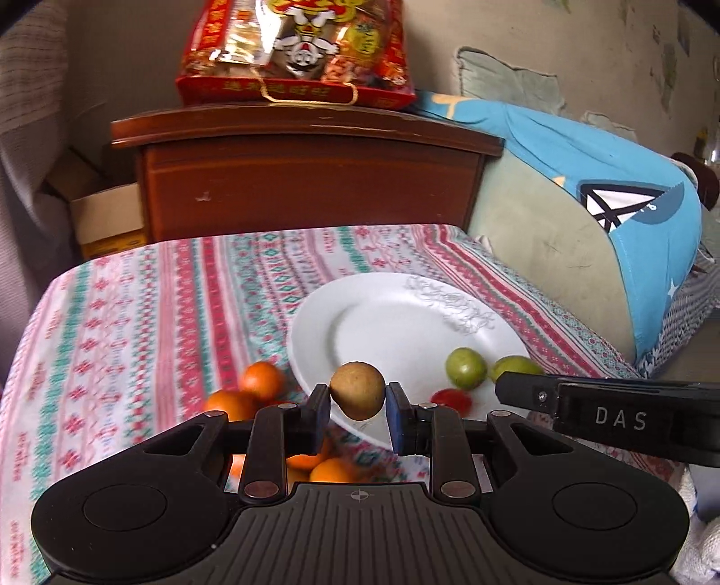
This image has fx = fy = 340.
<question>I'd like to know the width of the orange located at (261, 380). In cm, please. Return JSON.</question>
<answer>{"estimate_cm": 2.8}</answer>
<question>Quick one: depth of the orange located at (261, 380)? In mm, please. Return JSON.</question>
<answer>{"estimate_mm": 201}</answer>
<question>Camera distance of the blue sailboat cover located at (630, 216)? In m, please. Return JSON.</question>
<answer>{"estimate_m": 0.265}</answer>
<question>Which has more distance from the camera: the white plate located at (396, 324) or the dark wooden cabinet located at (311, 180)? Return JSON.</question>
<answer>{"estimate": "dark wooden cabinet"}</answer>
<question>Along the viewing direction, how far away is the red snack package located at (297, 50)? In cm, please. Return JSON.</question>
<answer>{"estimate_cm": 39.6}</answer>
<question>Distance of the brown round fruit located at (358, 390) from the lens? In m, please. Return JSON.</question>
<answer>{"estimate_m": 0.150}</answer>
